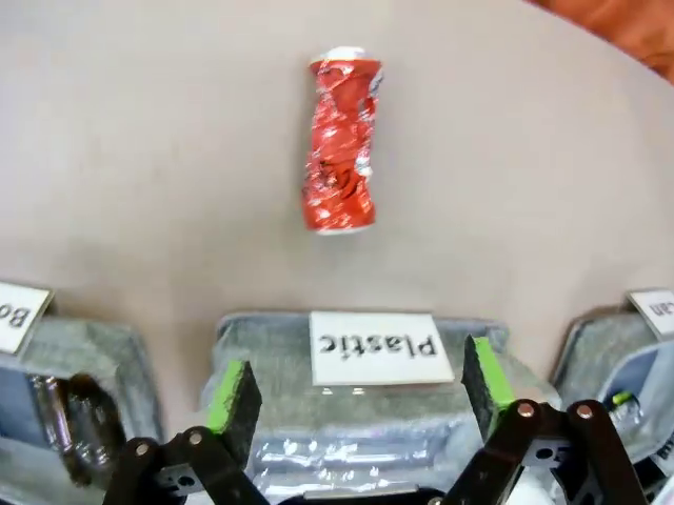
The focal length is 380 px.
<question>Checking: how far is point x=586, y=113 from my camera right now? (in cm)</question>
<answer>It's 30.4 centimeters away.</answer>
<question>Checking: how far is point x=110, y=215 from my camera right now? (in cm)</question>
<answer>It's 26.7 centimeters away.</answer>
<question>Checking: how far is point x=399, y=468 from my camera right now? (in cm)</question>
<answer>It's 39.1 centimeters away.</answer>
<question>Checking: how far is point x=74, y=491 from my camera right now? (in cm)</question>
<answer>It's 30.8 centimeters away.</answer>
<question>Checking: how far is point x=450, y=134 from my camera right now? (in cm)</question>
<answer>It's 29.2 centimeters away.</answer>
